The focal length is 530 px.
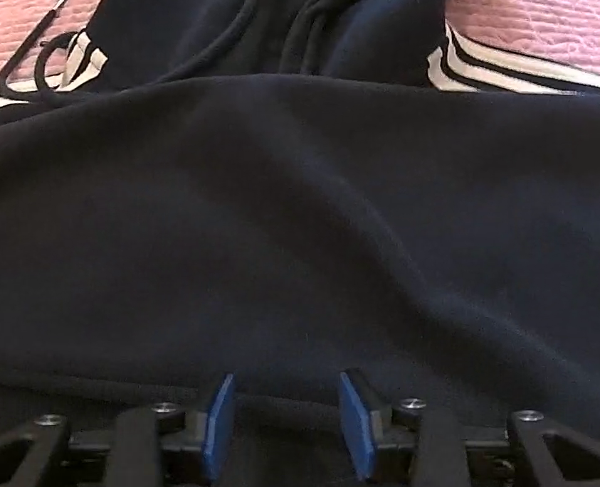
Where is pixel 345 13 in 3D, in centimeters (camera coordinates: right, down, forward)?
(2.6, -12.8, 27.4)

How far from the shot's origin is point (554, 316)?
20.5 cm

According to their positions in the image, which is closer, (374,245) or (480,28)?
(374,245)

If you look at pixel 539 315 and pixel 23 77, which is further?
pixel 23 77

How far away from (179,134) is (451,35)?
0.591 ft

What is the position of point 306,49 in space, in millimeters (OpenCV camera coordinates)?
(4, -104, 269)

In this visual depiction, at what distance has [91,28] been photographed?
275mm

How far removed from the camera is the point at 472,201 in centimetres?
23.0

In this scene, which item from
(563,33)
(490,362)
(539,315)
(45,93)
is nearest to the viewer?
(490,362)

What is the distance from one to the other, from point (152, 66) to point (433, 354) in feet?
0.68

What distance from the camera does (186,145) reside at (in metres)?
0.21

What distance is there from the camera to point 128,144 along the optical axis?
21.4 centimetres

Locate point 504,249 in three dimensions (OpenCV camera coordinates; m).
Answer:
(0.090, 0.002, 0.220)

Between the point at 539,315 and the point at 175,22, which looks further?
the point at 175,22

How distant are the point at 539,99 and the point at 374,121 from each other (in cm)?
9.0

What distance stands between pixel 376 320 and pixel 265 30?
17.6 centimetres

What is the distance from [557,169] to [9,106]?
0.29 meters

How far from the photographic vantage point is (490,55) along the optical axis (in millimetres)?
289

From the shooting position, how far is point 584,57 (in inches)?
11.85

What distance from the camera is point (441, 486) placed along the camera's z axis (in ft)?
0.22

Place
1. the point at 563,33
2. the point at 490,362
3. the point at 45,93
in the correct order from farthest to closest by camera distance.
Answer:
the point at 563,33, the point at 45,93, the point at 490,362

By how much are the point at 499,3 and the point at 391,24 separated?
12.6cm

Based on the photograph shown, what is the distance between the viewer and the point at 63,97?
25.8cm
